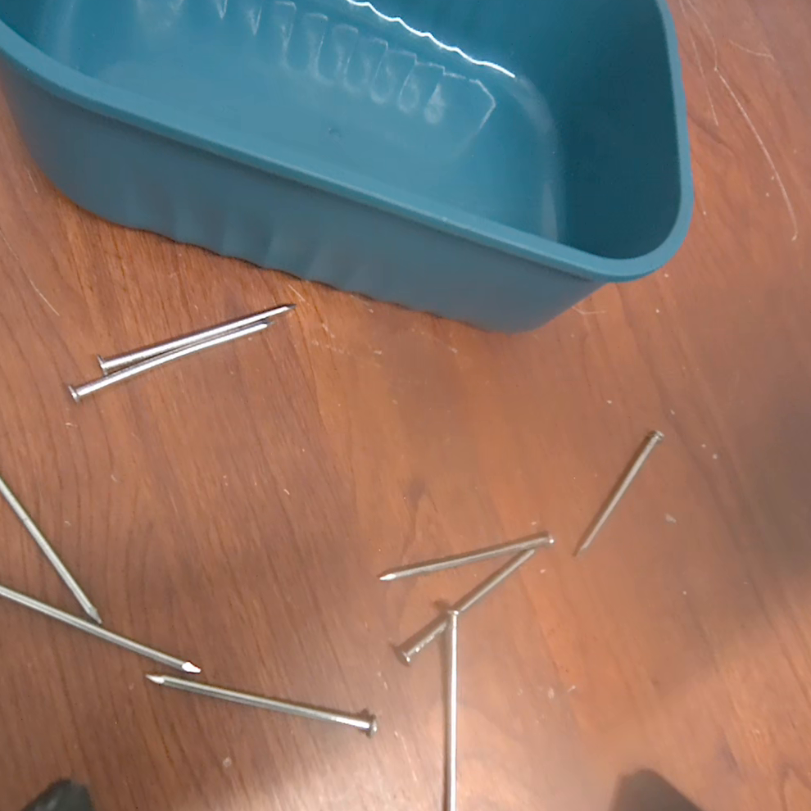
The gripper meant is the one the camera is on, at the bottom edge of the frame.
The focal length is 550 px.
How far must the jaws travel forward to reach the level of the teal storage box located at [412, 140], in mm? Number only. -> 225
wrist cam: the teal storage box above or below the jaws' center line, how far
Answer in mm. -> up by 102
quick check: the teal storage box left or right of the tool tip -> right
